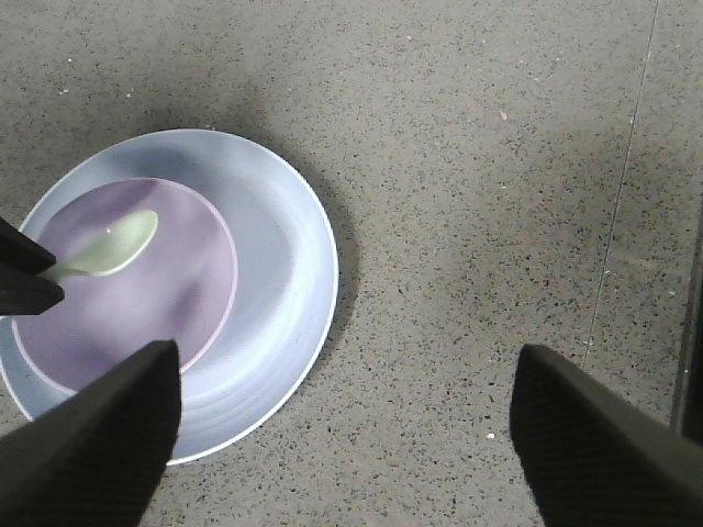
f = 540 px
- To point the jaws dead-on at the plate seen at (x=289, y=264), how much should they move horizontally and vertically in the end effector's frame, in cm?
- Move 4.1 cm to the left and 7.5 cm down.
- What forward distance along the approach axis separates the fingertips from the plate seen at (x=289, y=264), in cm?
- 24.3 cm ahead.
